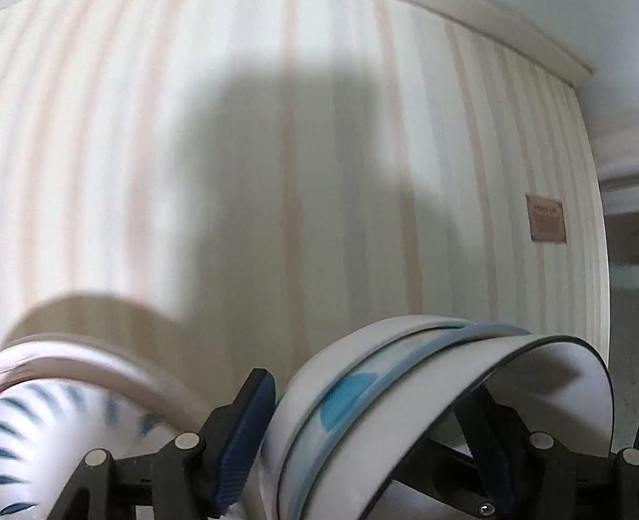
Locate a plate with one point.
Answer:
(31,435)

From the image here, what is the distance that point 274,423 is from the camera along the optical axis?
0.331 feet

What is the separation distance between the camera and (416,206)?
240mm

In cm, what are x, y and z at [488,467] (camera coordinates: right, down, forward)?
(4.5, 5.7, 7.1)

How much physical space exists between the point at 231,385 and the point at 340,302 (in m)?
0.086

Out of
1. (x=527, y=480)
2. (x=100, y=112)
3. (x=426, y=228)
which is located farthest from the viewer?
(x=426, y=228)

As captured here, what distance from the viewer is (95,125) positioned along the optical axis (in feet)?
0.561

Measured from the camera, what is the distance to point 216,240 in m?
0.193

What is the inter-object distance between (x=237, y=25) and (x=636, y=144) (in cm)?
53.6

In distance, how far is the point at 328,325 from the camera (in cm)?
21.0

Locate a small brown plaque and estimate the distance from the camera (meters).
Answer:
[547, 226], 0.295 meters

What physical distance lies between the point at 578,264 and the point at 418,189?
249mm

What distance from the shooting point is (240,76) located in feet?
0.670

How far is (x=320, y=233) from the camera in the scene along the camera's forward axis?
21.4 centimetres

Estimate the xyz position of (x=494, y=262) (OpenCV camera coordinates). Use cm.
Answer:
(15.0, 0.0, 26.2)

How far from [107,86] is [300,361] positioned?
228 mm

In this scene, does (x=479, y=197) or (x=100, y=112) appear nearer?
(x=100, y=112)

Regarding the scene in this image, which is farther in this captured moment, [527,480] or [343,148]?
[343,148]

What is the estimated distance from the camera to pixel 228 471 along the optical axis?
0.073 metres

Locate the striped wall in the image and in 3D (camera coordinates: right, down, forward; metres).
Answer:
(305, 187), at (-0.010, -0.046, 0.213)
